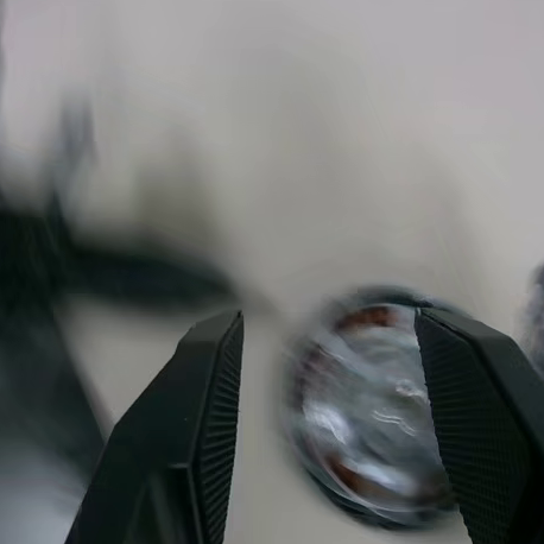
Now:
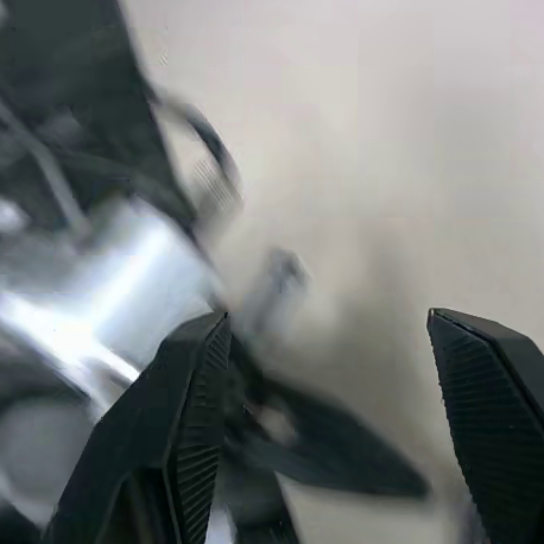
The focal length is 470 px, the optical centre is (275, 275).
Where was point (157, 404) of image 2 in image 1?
on the gripper
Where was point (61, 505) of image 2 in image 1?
on the gripper
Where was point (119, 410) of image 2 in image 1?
on the gripper
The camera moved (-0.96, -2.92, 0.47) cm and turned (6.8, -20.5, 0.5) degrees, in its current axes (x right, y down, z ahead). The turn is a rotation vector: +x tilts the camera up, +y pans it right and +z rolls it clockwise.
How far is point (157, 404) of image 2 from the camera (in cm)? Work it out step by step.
Same point in image 1: it moves with the camera, so can't triangulate
Estimated depth ~ 6.7 cm
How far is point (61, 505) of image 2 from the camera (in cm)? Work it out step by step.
Same point in image 1: it moves with the camera, so can't triangulate
Estimated depth ~ 5.6 cm
